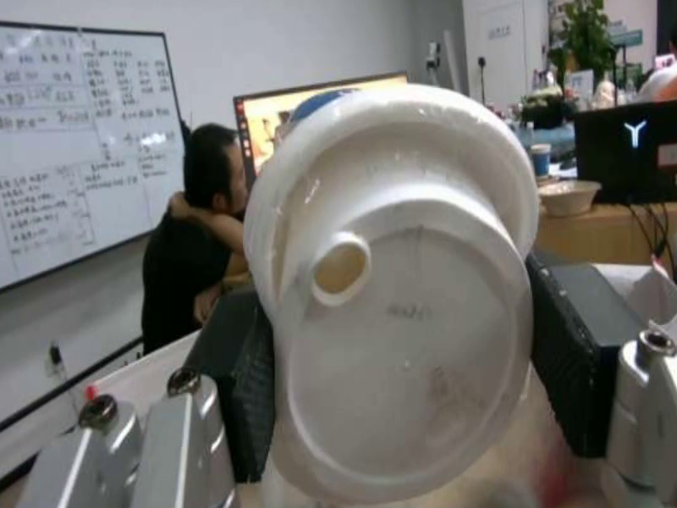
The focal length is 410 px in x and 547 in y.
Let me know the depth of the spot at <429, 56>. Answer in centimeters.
542.2 centimeters

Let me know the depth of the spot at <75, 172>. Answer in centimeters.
208.6 centimeters

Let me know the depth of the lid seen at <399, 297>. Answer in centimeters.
9.6 centimeters

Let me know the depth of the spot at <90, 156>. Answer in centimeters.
214.1 centimeters

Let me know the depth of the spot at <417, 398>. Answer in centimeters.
10.5 centimeters

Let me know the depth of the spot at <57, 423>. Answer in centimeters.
220.3 centimeters

